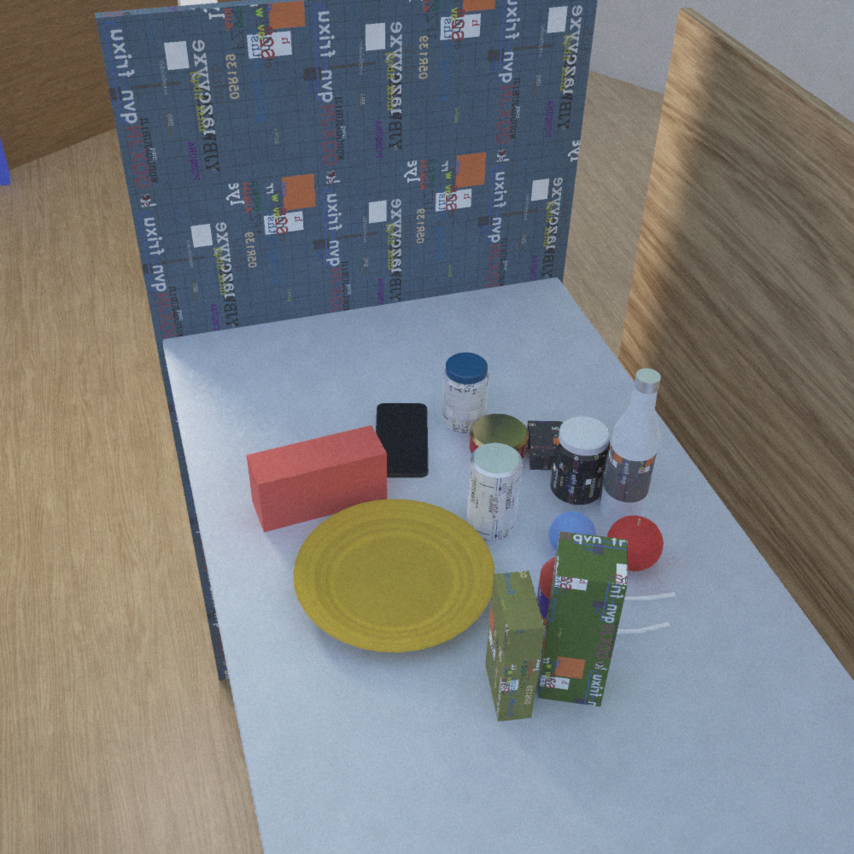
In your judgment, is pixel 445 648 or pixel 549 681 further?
pixel 445 648

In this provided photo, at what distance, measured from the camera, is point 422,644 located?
48.43 inches

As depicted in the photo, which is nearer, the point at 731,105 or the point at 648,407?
the point at 648,407

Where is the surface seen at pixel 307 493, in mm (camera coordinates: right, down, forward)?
(-157, 87, 1374)

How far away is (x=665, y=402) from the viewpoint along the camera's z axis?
192.1cm

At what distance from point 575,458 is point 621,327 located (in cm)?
207.8

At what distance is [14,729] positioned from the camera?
87.33 inches

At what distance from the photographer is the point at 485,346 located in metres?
1.716

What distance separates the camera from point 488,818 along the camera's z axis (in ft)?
3.571

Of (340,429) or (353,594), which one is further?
(340,429)

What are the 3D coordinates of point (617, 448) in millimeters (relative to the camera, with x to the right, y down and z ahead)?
(246, 28, 1347)

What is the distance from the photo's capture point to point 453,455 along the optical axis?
1.513m

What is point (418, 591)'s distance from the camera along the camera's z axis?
1.313 m

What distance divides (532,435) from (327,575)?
37.6 cm

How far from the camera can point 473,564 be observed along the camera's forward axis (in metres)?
1.336

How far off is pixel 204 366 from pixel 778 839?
3.483 feet

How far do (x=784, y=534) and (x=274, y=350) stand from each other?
2.812ft

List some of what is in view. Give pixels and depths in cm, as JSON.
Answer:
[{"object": "plate", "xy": [394, 576], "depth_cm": 133.2}, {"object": "jar", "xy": [580, 460], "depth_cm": 138.0}]
